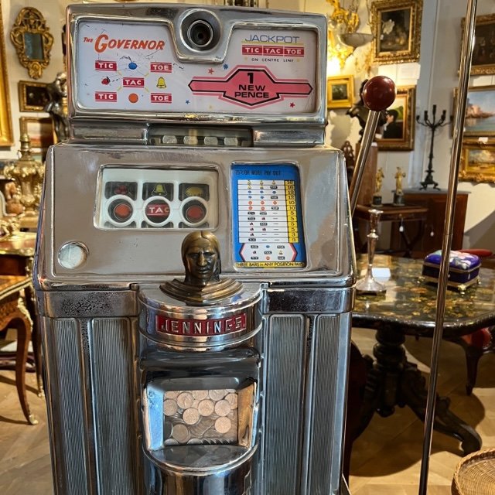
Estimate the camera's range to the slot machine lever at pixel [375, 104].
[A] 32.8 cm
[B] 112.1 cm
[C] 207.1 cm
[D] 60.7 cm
[B] 112.1 cm
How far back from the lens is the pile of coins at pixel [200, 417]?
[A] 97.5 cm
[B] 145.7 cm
[A] 97.5 cm
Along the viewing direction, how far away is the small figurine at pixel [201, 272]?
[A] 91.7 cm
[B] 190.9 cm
[A] 91.7 cm
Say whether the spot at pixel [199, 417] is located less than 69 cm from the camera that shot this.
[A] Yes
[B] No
[B] No
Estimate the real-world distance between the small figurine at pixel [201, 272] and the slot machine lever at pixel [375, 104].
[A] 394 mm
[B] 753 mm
[A] 394 mm
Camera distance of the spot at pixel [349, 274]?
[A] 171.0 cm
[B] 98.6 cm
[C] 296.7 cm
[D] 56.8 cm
[B] 98.6 cm
